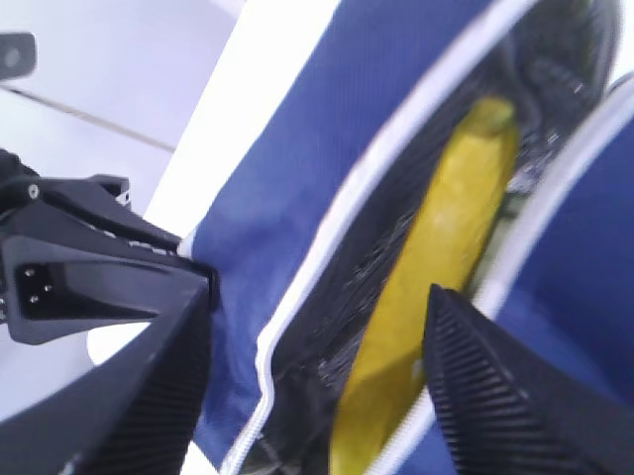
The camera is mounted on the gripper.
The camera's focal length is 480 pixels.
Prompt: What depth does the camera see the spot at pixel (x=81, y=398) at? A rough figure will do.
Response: approx. 7 cm

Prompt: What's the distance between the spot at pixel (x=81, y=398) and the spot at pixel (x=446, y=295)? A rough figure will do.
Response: approx. 7 cm

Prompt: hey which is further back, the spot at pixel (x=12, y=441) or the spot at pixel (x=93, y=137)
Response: the spot at pixel (x=93, y=137)

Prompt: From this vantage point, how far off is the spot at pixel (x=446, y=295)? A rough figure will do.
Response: approx. 11 cm

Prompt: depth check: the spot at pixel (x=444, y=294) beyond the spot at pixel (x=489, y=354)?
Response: yes

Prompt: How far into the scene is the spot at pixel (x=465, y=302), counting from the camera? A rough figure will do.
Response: approx. 11 cm

